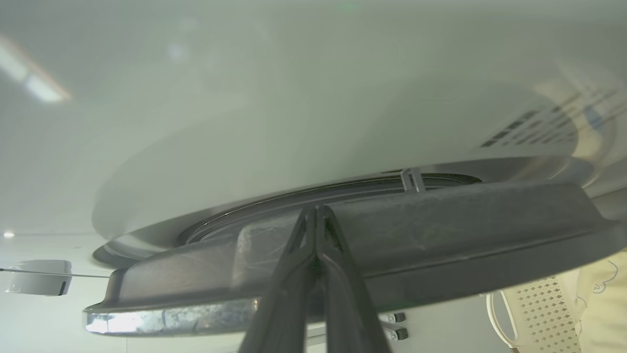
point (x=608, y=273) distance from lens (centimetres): 32.7
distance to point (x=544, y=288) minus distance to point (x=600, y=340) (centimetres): 14.7
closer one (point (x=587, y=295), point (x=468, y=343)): point (x=587, y=295)
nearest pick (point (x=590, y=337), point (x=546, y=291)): point (x=590, y=337)
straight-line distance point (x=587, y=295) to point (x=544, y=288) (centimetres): 12.3
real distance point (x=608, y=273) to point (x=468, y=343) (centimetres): 47.8
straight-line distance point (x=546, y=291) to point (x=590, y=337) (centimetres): 14.0
